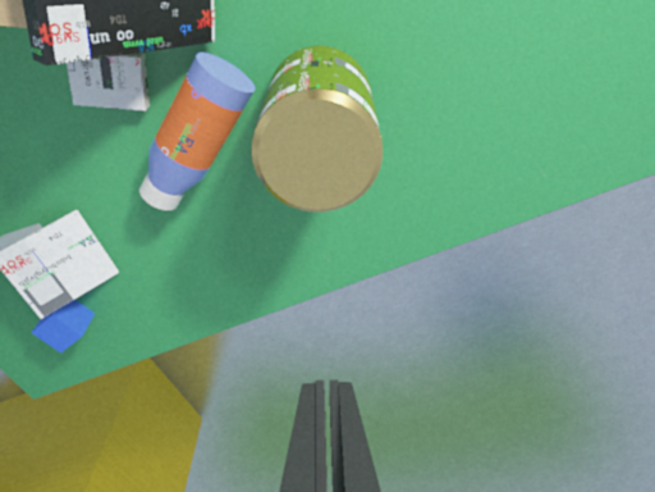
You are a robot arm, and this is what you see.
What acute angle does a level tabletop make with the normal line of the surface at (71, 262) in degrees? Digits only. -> 56
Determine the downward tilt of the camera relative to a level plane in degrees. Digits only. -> 57
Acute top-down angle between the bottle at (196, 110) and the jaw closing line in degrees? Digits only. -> 56
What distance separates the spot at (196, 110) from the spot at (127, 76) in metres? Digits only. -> 0.062
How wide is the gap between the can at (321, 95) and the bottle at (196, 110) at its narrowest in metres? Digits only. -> 0.009
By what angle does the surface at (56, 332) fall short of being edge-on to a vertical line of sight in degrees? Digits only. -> 90
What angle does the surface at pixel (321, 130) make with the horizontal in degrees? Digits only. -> 0
